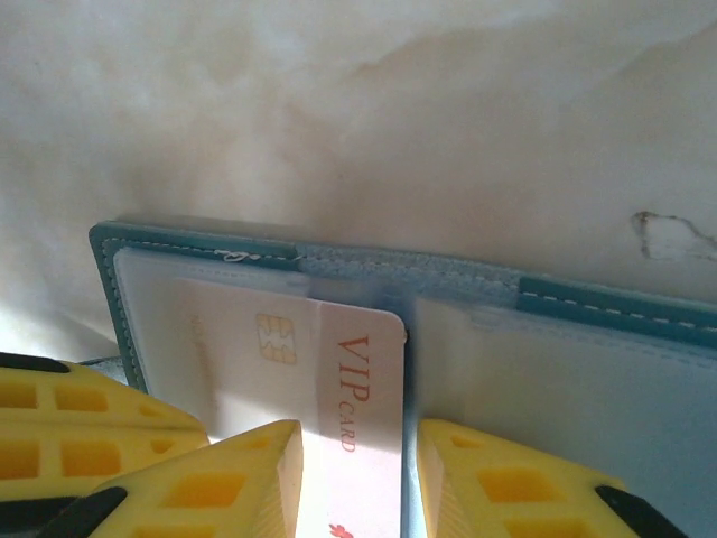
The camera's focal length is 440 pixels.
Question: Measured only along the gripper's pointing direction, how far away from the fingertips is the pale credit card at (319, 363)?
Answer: About 9 millimeters

